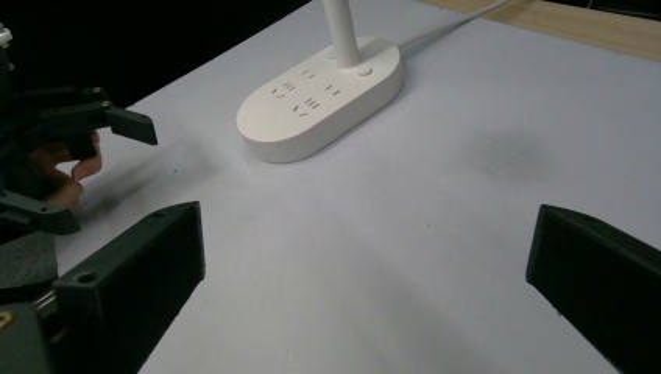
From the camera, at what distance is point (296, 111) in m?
0.314

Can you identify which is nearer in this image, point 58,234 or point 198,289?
point 58,234

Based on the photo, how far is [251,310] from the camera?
23.4cm

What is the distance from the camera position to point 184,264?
0.083 meters

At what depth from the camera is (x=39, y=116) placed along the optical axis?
0.258m

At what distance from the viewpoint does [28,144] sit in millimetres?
253

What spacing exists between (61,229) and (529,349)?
0.282 meters

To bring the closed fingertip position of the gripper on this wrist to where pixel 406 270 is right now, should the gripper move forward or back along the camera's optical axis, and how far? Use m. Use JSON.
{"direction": "forward", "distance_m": 0.112}

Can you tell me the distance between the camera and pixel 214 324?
235 millimetres

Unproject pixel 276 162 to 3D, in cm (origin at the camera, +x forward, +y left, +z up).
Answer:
(31.8, 5.0, 2.2)

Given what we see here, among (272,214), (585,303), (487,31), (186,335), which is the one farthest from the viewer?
(487,31)

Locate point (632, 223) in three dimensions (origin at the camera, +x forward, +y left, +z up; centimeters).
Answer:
(20.6, -18.5, -2.3)

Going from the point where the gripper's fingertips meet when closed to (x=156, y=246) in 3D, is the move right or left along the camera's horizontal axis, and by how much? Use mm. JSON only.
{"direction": "left", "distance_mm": 46}

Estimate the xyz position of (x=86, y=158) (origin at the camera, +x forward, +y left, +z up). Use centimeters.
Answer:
(29.6, 21.5, 2.5)

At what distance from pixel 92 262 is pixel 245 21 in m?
0.606

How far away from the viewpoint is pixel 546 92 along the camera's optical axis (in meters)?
0.291

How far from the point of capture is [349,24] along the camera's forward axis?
30.6cm

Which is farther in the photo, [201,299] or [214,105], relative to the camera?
[214,105]

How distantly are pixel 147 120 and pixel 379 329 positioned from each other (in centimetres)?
23.7

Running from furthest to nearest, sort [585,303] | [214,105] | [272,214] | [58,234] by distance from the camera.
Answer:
1. [214,105]
2. [272,214]
3. [58,234]
4. [585,303]

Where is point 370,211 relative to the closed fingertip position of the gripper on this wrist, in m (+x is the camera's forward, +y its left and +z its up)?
(0.149, -0.022, -0.012)

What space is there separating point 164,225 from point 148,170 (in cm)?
32.9

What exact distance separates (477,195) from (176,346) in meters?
0.237

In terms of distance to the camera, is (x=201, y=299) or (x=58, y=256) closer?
(x=201, y=299)

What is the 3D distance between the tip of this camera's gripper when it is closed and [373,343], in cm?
12.6

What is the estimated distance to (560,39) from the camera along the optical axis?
333mm

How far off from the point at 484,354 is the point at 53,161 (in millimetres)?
359
